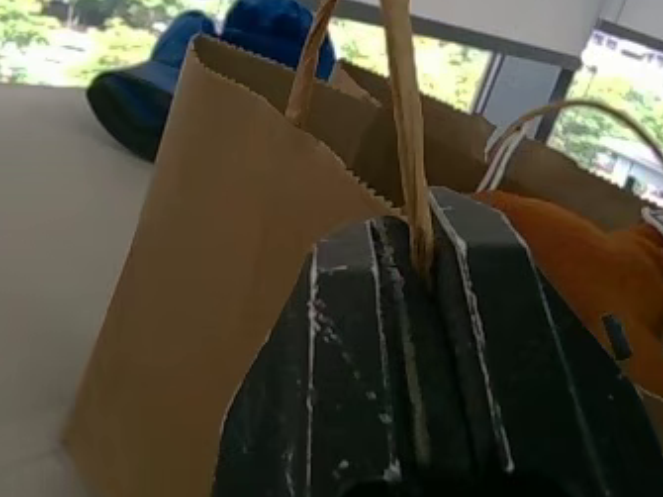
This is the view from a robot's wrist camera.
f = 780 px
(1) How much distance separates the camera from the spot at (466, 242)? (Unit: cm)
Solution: 7.5cm.
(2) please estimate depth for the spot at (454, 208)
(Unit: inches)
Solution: 3.3in.
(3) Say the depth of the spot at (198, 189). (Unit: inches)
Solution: 7.3in.
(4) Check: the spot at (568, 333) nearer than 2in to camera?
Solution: No.
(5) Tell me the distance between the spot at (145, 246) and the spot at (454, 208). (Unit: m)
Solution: 0.140m.
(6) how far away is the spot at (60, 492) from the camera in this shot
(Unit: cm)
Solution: 23.3cm.
